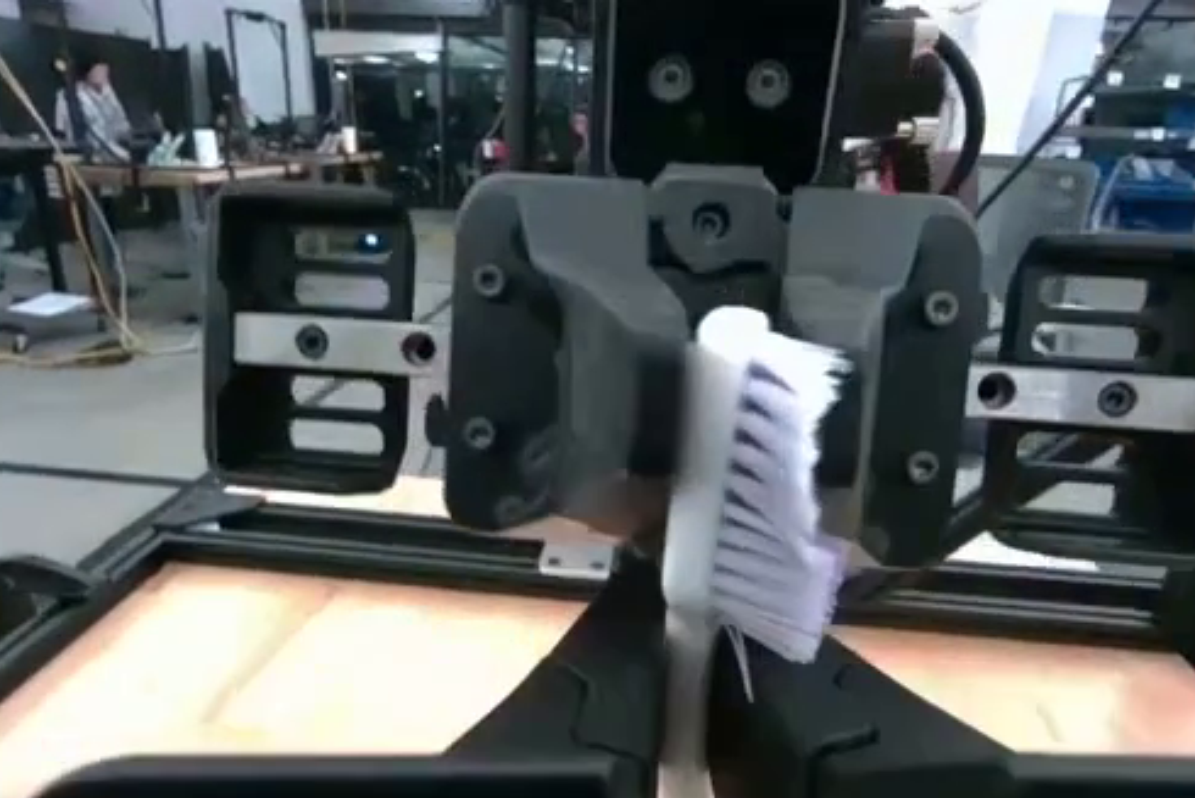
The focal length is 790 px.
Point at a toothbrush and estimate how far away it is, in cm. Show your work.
Pixel: (752, 569)
Edge pixels: (664, 592), (835, 594)
Span in pixels = sqrt((835 - 664)^2 + (594 - 592)^2) = 171 px
Actual span ≈ 1.7 cm
Depth = focal length * actual span / span in pixels = 790 * 1.7 / 171 = 7.9 cm
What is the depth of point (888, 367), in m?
0.123
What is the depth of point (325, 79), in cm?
533.3
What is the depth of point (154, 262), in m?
4.674
